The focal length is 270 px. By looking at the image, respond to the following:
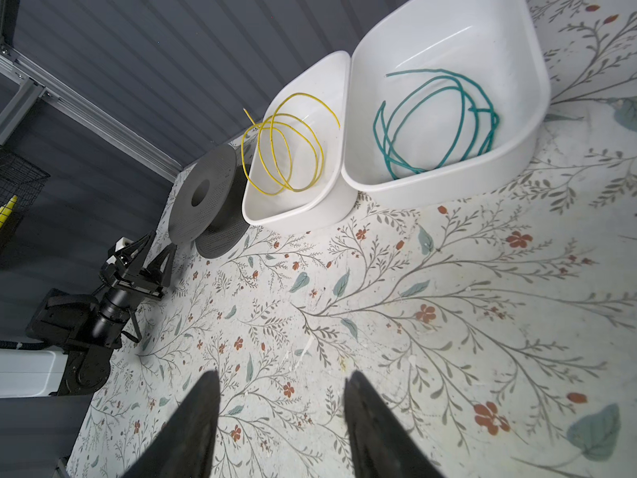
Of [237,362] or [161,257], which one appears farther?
[161,257]

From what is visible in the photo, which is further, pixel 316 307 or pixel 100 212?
pixel 100 212

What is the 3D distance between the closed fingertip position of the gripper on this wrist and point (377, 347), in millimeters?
187

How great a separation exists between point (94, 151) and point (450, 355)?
87.6 centimetres

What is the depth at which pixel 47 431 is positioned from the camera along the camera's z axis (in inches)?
20.28

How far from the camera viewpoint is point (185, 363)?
410mm

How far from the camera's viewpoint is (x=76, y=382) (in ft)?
1.18

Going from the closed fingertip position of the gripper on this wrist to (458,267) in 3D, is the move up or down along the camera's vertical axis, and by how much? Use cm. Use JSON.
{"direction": "up", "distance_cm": 2.6}

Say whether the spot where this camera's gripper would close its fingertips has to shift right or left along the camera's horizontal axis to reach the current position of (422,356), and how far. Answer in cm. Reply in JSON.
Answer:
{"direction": "right", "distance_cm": 9.9}

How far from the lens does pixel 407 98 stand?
36.0cm

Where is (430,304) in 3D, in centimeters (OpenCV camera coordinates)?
(9.7, 5.4, 25.3)

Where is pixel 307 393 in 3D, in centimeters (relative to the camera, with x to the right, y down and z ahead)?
(-1.4, 15.0, 28.2)

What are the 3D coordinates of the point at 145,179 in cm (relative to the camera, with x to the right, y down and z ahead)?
(-52.9, -16.9, 75.2)

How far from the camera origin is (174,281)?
1.758ft

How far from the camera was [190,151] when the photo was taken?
2.510 ft

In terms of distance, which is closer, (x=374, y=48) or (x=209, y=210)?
(x=374, y=48)

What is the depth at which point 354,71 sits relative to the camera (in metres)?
0.35

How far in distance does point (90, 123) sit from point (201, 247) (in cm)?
49.0

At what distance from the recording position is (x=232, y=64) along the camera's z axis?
0.52m

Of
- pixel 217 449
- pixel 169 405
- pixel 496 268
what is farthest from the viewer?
pixel 169 405

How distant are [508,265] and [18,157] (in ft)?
2.85

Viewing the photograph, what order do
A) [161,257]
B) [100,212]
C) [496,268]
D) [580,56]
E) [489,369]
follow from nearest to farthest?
[489,369] → [496,268] → [580,56] → [161,257] → [100,212]

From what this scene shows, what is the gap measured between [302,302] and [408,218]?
5.96 inches

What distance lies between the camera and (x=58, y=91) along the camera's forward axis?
572 millimetres

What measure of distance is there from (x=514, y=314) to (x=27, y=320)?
831 mm

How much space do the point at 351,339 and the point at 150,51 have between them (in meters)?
0.63

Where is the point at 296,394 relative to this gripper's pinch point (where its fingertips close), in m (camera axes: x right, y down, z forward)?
(-0.011, 0.106, 0.194)
